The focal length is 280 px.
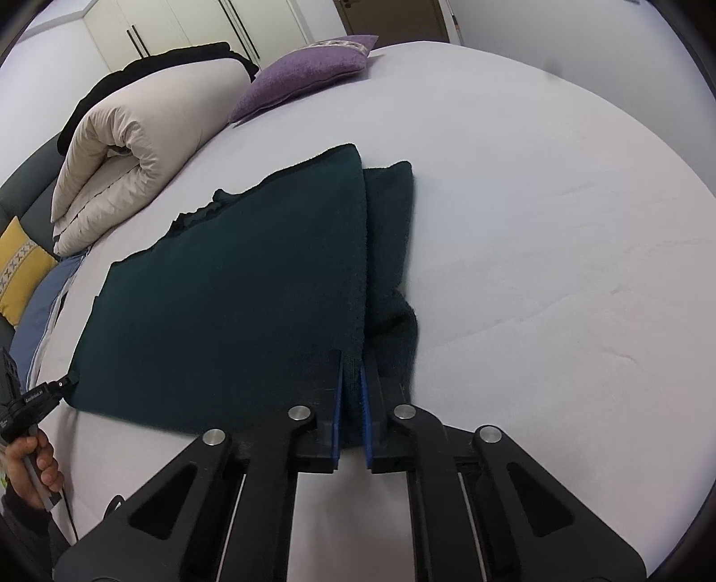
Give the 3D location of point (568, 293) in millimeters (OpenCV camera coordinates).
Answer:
(141, 3, 141)

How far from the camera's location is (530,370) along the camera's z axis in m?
0.127

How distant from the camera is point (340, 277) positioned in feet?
0.586

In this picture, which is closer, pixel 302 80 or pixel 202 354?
pixel 202 354

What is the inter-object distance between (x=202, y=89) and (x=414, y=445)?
94.6cm

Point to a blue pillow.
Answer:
[45,305]

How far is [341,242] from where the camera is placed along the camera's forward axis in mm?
192

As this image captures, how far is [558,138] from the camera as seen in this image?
219 millimetres

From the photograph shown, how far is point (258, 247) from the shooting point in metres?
0.215

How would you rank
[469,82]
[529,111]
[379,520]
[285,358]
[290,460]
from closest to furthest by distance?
[290,460] → [379,520] → [285,358] → [529,111] → [469,82]

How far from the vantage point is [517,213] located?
188 millimetres

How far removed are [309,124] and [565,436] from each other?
53.7 centimetres

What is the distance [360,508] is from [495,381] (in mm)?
102

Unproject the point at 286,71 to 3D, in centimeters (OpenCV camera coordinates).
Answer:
(-17.5, -56.4, 53.4)

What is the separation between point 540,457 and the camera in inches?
3.89

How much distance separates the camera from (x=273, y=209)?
0.242 meters

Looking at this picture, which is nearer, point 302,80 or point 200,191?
point 200,191

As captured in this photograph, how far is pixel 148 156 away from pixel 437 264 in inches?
25.69
